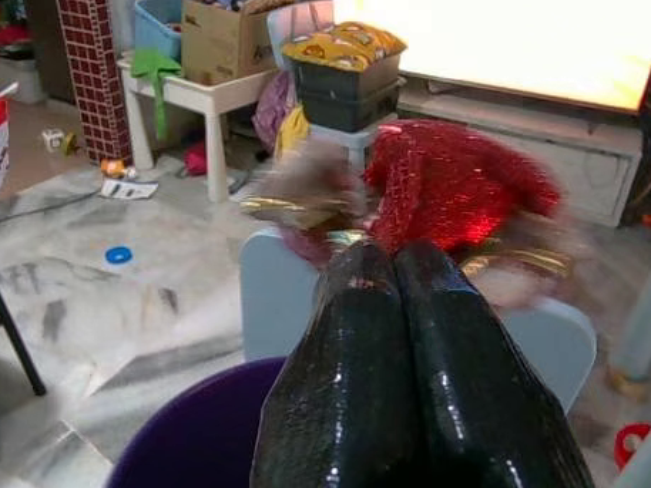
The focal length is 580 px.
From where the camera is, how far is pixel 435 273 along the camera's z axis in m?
0.079

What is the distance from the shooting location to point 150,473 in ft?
1.511

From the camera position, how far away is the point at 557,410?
0.064 meters

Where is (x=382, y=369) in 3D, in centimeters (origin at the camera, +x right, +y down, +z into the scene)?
(0.6, 1.3, 6.2)

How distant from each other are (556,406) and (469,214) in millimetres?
60

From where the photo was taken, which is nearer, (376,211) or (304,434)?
(304,434)

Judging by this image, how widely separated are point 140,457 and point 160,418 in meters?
0.031

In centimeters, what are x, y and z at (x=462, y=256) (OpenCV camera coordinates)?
(2.8, 0.3, 12.0)

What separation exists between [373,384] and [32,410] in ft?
4.300

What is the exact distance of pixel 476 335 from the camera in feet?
0.218

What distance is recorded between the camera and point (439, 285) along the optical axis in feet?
0.248

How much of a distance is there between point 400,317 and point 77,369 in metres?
1.351

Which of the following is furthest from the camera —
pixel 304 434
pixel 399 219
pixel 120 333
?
pixel 120 333

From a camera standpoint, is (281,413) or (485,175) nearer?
(281,413)

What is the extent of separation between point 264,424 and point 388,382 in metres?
0.014

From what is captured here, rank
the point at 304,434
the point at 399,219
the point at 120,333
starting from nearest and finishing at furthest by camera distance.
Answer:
the point at 304,434, the point at 399,219, the point at 120,333

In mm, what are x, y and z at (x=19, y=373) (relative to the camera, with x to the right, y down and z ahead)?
(-657, 278, 1264)

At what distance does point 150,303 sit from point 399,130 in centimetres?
143.0

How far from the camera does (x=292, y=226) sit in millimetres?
129

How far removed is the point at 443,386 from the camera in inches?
2.41

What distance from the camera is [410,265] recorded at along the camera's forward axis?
0.278ft

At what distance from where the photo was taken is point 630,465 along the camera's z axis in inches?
35.81

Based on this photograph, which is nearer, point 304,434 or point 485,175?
point 304,434
